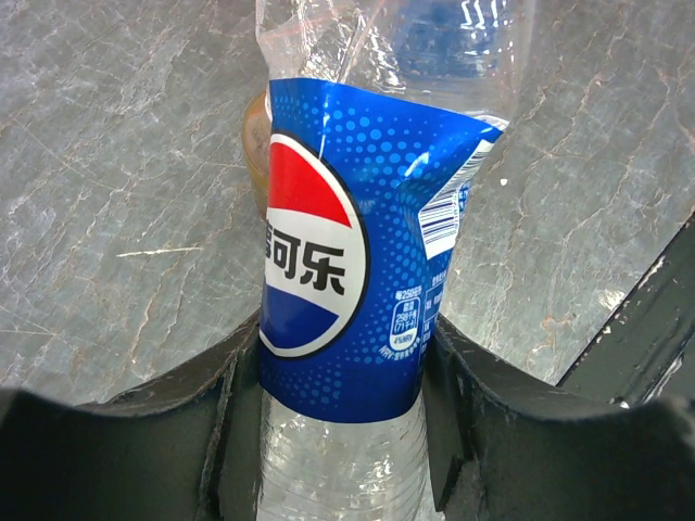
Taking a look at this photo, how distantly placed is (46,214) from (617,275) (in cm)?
49.6

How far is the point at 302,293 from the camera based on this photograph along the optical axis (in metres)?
0.099

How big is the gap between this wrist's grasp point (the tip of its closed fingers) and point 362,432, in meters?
0.048

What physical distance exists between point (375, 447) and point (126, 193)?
335mm

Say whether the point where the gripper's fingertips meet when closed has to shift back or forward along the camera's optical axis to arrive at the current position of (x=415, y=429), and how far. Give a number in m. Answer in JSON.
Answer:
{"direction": "back", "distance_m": 0.032}

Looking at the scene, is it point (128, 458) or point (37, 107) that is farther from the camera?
point (37, 107)

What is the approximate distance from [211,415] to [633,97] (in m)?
0.508

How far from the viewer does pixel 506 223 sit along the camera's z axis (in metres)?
0.383

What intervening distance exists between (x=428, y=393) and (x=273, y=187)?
0.079 metres

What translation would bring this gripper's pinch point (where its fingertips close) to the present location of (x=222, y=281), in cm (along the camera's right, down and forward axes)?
(-10.6, -0.3, 19.9)

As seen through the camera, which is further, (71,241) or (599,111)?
(599,111)

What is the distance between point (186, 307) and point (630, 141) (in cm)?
44.2

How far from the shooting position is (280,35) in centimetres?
9.6

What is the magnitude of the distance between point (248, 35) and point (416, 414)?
40.4 cm

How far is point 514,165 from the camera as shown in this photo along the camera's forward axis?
39.7cm

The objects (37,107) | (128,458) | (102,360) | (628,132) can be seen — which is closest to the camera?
(128,458)

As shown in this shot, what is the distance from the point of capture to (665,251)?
39.1cm

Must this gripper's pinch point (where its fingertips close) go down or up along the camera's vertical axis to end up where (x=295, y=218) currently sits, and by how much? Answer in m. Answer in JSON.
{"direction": "up", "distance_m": 0.029}

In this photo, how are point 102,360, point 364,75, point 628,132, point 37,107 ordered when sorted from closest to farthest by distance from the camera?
point 364,75
point 102,360
point 37,107
point 628,132

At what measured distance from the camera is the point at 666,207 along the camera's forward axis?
40.2 centimetres

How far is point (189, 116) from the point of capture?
37.9 centimetres

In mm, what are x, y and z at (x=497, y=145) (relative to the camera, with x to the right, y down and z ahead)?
(136, -110, 401)

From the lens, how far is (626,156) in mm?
411

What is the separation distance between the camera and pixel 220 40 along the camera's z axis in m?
0.400

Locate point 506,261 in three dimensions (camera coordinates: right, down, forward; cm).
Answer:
(13.5, -0.1, 37.5)

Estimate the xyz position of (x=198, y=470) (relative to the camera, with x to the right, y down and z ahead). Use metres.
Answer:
(-0.026, 0.034, 0.069)
